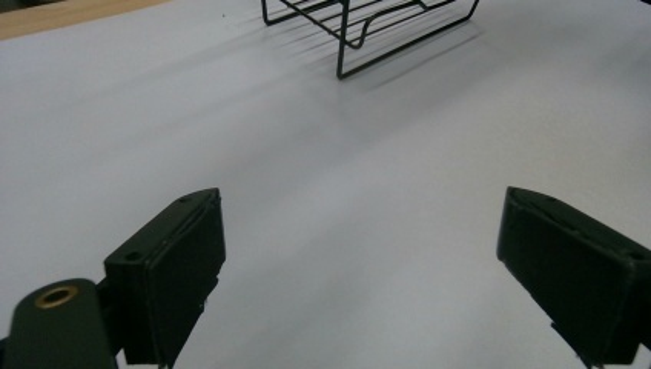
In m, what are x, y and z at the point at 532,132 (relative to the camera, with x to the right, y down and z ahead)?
(0.160, -0.040, 0.258)

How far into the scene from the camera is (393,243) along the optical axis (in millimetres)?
191

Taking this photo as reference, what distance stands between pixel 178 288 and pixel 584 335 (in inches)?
3.35

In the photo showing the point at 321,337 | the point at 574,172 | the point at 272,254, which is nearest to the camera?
the point at 321,337

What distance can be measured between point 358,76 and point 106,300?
0.260 m

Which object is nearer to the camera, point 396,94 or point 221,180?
point 221,180

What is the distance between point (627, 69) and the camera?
0.322 metres

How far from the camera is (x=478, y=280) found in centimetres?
18.1

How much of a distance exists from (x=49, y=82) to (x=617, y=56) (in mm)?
518

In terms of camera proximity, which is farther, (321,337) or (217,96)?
(217,96)

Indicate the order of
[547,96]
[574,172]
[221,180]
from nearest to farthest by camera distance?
1. [221,180]
2. [574,172]
3. [547,96]

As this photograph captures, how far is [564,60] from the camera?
0.326m

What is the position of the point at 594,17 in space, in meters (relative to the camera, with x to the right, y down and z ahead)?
(0.316, -0.196, 0.389)

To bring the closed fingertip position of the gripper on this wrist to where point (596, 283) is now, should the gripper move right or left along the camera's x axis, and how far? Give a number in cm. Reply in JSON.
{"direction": "right", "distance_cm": 4.4}

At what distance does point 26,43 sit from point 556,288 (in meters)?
0.391

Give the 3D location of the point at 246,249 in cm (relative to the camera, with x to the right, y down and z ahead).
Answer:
(-4.4, 3.6, 18.3)

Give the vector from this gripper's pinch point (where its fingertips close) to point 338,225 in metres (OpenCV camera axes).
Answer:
(-0.002, 0.016, 0.083)

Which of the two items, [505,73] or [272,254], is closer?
[272,254]

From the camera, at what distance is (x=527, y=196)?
0.276 feet

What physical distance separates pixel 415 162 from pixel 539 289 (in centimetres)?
15.7

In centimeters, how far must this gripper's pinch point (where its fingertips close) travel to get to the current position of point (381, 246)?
8.4

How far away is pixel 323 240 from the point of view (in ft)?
0.622

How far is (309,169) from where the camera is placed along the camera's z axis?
0.719 feet

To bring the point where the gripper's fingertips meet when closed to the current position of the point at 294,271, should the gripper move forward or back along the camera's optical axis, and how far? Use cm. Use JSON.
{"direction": "forward", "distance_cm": 6.4}

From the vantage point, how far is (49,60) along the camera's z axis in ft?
0.875

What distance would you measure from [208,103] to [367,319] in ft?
0.617

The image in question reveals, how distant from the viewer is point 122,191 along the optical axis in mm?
199
